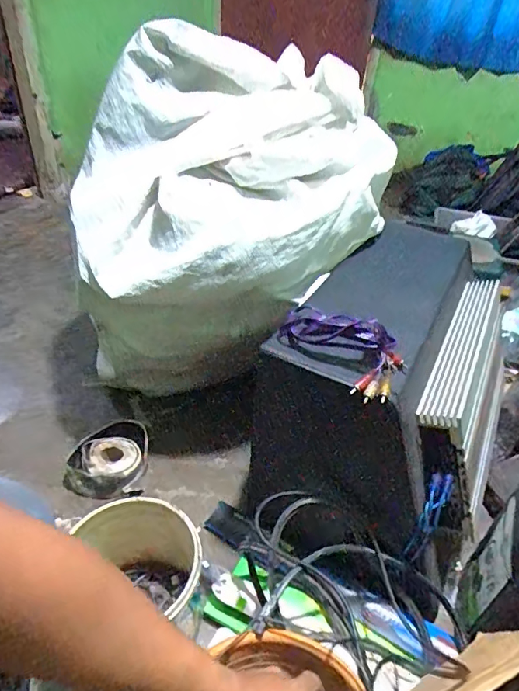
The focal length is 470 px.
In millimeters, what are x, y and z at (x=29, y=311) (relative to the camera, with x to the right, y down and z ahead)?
(-620, -91, 1257)

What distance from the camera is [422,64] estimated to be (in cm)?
219.9

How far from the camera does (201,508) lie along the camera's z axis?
2.850 feet

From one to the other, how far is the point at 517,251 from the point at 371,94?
142.6cm

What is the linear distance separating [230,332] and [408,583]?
0.478 meters

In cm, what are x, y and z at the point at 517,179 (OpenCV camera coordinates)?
(98.8, -63.5, 178.7)

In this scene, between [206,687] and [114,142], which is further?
[114,142]

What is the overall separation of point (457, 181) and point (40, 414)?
1.788 meters

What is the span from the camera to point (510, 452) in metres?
0.954

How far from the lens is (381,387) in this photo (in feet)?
1.781

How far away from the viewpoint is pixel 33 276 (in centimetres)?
141.0

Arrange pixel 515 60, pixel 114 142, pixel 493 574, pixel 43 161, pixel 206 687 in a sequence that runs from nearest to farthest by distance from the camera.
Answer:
1. pixel 206 687
2. pixel 493 574
3. pixel 114 142
4. pixel 43 161
5. pixel 515 60

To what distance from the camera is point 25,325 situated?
1.228 metres

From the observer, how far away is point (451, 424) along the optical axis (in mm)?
592

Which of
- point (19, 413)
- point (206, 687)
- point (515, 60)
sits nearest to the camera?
point (206, 687)

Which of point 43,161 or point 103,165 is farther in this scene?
point 43,161

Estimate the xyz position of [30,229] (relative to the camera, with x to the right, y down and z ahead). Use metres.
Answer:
(-0.721, -0.366, 1.473)

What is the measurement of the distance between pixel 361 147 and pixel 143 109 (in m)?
0.379

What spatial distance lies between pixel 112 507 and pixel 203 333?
31.6cm

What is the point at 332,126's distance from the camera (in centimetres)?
81.0

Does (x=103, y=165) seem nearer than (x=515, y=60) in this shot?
Yes

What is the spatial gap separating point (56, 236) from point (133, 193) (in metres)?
0.608

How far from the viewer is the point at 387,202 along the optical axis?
210.5 cm
